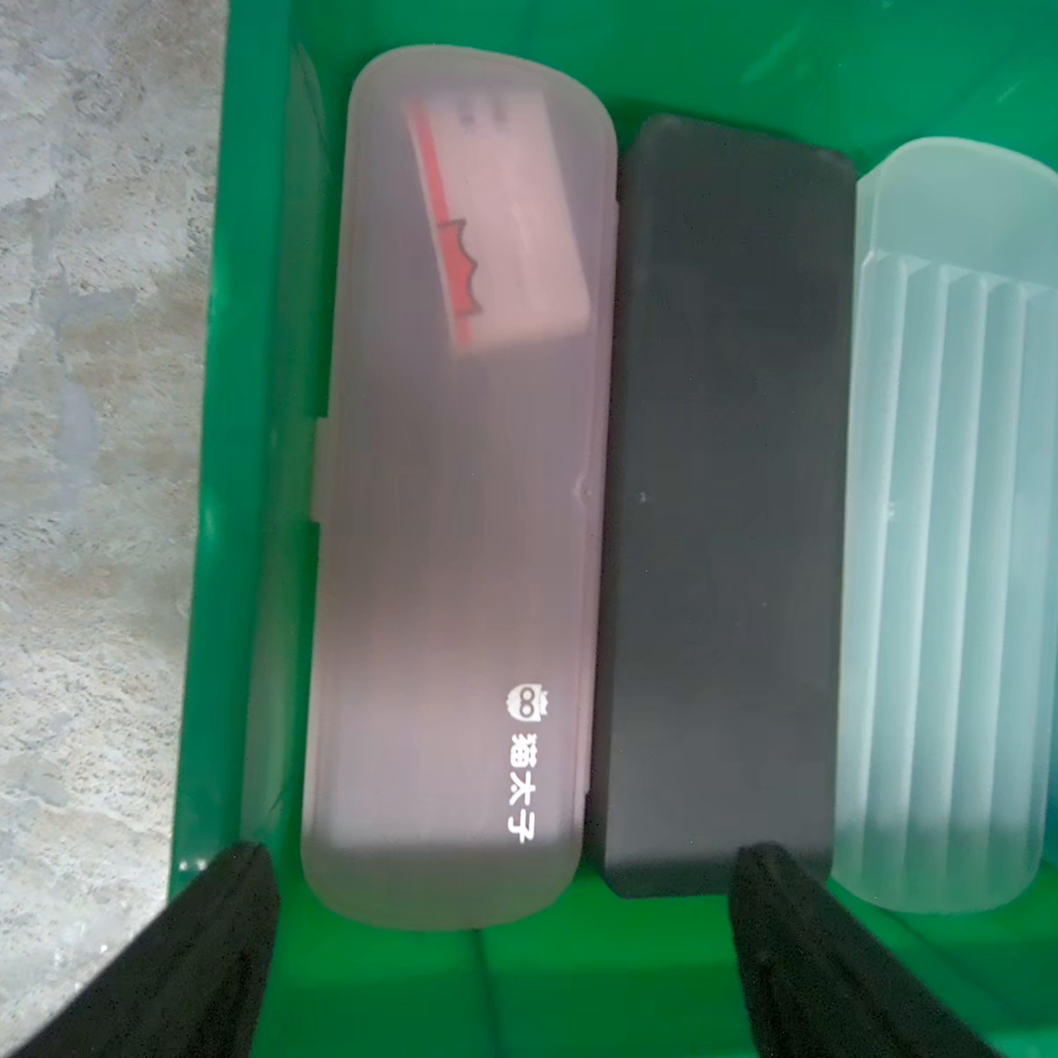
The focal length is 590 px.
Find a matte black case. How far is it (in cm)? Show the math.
Position in the image: (728, 409)
Edge pixels: (707, 893), (740, 129)
Span in the image = √((740 − 707)² + (893 − 129)²) = 765 px
Real span ≈ 19.3 cm
Distance = focal length × real span / span in the image = 590 × 19.3 / 765 = 14.9 cm
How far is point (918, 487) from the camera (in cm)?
17.5
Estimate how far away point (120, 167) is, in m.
0.164
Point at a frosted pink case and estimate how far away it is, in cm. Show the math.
Position in the image: (458, 446)
Edge pixels: (436, 928), (480, 52)
Span in the image = √((480 − 436)² + (928 − 52)²) = 877 px
Real span ≈ 20.9 cm
Distance = focal length × real span / span in the image = 590 × 20.9 / 877 = 14.1 cm
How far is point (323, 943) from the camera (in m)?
0.139
